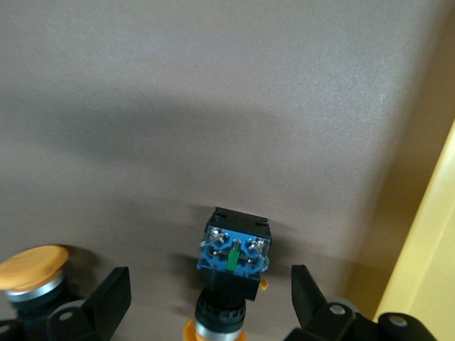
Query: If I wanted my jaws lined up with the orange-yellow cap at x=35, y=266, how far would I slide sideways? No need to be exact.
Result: 4 inches to the left.
